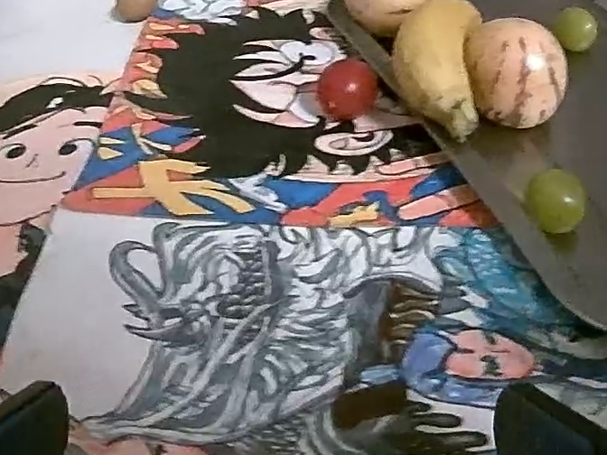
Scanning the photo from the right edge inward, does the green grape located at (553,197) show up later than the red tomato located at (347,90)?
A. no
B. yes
A
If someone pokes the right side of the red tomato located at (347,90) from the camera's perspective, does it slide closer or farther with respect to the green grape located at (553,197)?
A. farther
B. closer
A
